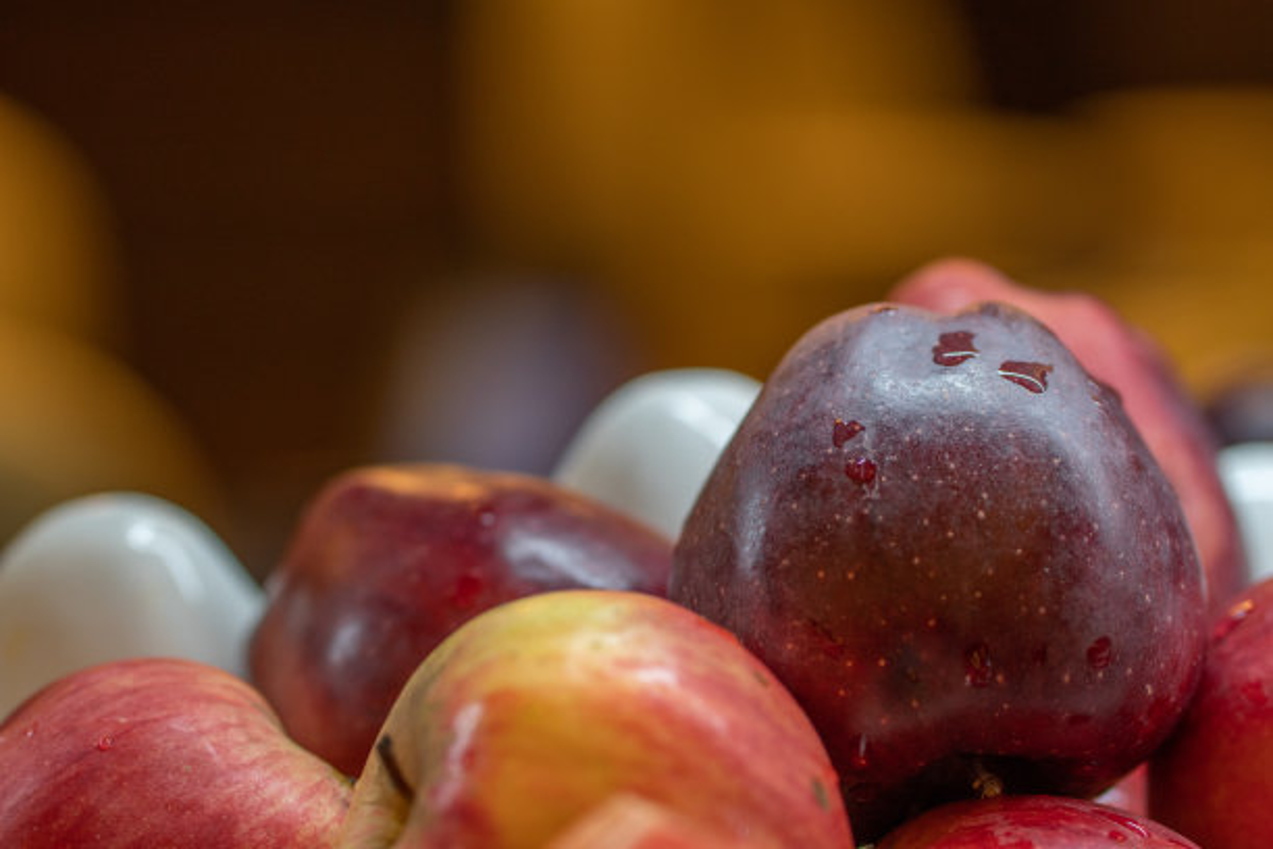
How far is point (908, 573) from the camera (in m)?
0.41
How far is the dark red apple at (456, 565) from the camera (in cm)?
49.5
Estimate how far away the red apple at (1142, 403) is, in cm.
52.1
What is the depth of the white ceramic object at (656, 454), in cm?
61.7
